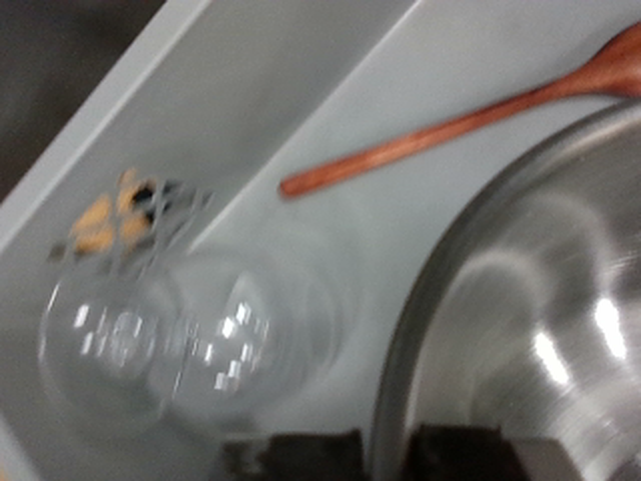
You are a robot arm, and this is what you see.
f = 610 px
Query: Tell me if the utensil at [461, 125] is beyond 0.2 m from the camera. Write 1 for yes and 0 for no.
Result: 1
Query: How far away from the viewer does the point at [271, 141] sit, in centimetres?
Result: 34.3 cm.
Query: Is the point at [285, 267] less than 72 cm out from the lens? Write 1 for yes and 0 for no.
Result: 1
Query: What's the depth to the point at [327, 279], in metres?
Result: 0.337 m.
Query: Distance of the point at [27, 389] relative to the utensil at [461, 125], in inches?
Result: 9.6 in.
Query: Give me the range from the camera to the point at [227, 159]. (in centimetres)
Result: 32.8 cm.
